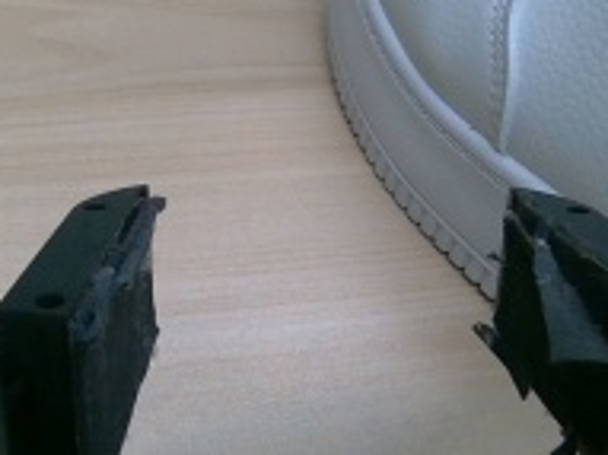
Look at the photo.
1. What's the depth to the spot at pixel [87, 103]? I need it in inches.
7
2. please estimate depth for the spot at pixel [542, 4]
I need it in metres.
0.14
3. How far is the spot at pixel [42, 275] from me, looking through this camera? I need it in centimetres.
8
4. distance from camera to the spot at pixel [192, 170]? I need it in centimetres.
17
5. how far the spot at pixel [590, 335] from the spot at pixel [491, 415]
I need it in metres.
0.07
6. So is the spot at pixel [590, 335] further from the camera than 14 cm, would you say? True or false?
False
